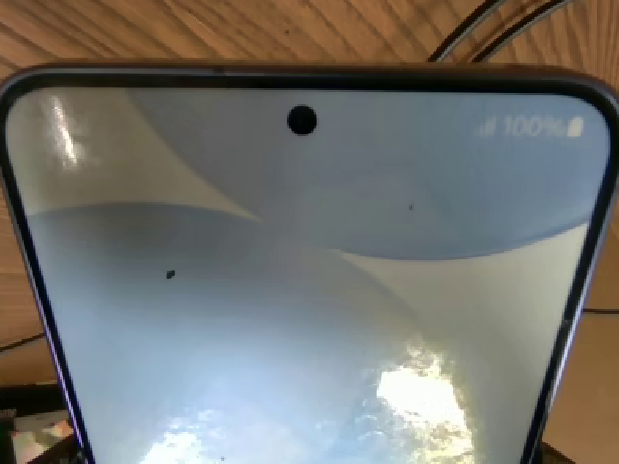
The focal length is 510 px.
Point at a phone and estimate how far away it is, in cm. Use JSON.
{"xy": [308, 231], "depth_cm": 6.5}
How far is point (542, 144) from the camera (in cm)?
5.9
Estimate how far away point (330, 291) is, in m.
0.07
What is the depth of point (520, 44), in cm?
22.8
